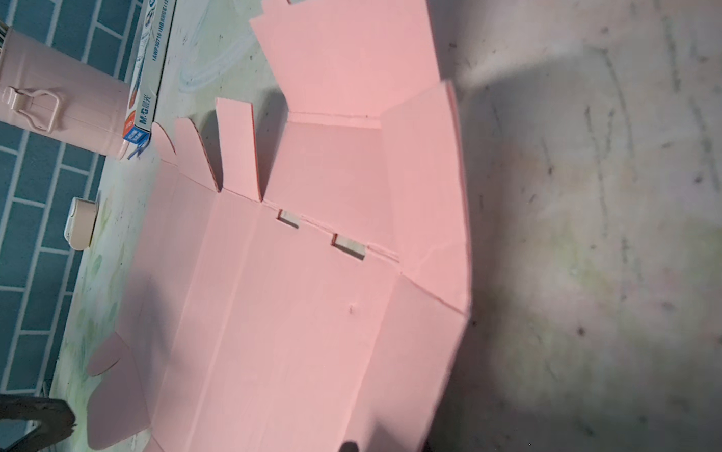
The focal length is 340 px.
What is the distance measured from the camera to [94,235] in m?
0.518

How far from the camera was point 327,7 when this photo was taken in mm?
121

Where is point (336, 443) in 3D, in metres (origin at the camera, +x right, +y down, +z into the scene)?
(-0.008, 0.069, 0.111)

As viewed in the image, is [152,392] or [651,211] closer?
[651,211]

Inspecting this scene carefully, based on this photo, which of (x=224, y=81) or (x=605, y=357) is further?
(x=224, y=81)

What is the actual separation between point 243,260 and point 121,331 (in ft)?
0.658

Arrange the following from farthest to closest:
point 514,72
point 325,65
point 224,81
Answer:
point 224,81 → point 325,65 → point 514,72

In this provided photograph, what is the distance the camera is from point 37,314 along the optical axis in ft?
1.890

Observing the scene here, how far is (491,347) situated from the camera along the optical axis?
0.281ft

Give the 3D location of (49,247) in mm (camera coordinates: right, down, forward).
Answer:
(-496, 35, 580)

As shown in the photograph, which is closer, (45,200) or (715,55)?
(715,55)

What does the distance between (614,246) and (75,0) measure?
0.782 meters

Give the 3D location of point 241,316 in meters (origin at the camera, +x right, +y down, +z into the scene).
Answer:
(-0.059, 0.043, 0.172)

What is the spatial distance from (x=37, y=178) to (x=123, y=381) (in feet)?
1.552

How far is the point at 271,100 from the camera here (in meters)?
0.203

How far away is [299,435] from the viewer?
0.125 m

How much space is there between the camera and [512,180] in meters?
0.092

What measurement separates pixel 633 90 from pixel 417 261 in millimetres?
64

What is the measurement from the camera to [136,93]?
401 mm

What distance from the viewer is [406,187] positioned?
104 mm

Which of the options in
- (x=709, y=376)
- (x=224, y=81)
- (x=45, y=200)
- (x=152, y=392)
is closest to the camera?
(x=709, y=376)

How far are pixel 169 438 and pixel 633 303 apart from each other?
24.0 cm

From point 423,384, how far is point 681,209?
0.067 meters
